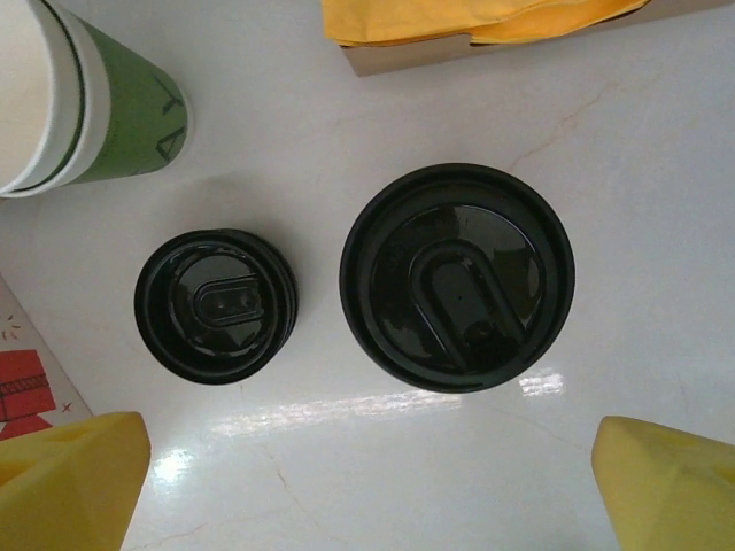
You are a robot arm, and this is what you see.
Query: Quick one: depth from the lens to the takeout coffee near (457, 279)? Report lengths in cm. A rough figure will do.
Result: 16
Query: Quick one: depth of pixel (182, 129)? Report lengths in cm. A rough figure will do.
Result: 27
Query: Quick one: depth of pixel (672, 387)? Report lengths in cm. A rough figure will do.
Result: 28
